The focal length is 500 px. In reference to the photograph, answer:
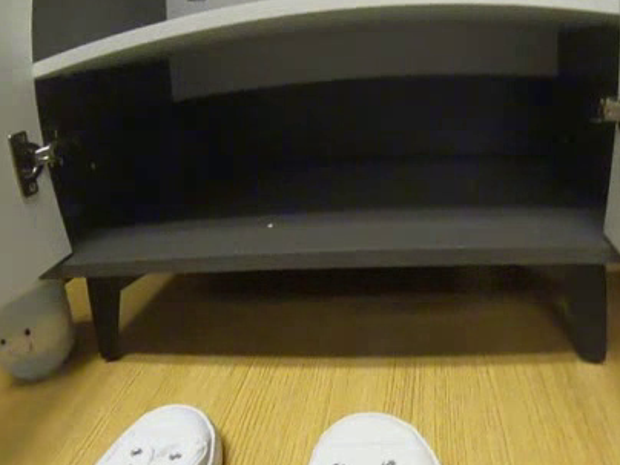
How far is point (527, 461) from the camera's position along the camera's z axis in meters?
0.270

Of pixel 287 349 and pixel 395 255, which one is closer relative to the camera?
pixel 395 255

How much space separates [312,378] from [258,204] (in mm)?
197

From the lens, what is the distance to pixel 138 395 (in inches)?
16.36

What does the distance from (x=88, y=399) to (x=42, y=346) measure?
88mm

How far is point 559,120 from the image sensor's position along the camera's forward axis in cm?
50.0

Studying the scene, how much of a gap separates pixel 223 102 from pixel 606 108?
0.472 meters

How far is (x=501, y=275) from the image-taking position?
0.522 m

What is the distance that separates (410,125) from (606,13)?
13.20 inches

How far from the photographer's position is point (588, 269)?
0.334 m

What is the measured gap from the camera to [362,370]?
40.1 centimetres

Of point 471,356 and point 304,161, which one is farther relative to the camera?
point 304,161

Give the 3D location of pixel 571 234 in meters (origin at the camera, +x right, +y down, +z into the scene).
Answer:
(0.196, -0.003, 0.332)

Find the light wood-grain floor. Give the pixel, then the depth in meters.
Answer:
(522, 413), 0.315 meters

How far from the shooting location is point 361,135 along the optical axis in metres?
0.601

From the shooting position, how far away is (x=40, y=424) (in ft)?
1.282

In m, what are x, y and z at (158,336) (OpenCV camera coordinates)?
(-0.170, 0.121, 0.509)

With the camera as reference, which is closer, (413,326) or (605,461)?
(605,461)

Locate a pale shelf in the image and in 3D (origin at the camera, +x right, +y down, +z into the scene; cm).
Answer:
[323, 14], at (-0.1, -17.9, 32.3)

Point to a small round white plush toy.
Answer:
[32,329]
